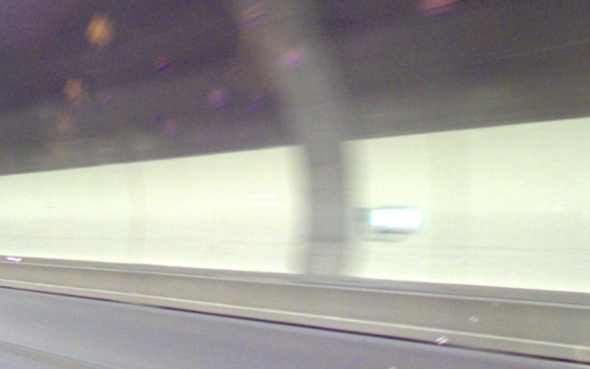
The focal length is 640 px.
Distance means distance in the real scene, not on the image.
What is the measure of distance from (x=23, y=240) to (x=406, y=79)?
638 inches

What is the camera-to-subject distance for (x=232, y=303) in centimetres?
916

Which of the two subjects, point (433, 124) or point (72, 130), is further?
point (72, 130)

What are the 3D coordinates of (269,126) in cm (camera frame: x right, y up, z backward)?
(-61, 134, -1535)

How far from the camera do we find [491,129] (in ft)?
40.6

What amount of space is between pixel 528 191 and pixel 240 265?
723 cm

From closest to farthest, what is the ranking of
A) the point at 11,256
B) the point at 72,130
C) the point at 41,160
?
the point at 72,130 < the point at 41,160 < the point at 11,256

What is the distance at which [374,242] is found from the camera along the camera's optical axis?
14009 mm

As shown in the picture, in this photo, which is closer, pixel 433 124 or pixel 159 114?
pixel 433 124

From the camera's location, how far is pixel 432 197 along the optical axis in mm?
13334

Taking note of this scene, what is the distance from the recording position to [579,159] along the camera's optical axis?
11.6 metres

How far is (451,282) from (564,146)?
10.5 feet

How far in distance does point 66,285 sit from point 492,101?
28.1 feet

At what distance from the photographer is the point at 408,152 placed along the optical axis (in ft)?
44.3

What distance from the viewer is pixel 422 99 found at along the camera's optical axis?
42.2 ft

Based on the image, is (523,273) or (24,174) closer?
(523,273)

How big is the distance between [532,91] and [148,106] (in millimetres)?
9791

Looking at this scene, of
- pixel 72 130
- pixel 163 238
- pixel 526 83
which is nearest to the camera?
pixel 526 83

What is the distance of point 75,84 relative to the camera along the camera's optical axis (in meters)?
18.1

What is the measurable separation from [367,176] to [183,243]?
20.1ft

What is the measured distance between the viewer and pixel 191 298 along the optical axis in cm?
965

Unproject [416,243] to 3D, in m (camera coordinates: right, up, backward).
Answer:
(2.49, -1.19, -13.46)

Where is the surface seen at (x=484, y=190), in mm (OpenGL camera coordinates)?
(3636, -119, -12648)
